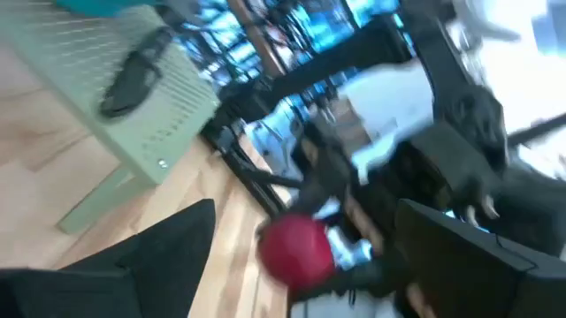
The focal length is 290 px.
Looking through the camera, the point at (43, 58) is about twenty centimetres away.
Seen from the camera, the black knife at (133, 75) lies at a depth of twenty-five centimetres.
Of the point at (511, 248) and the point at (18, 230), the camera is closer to the point at (511, 248).
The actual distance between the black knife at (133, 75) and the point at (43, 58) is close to seven centimetres.
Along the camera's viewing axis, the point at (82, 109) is twenty-one centimetres out.
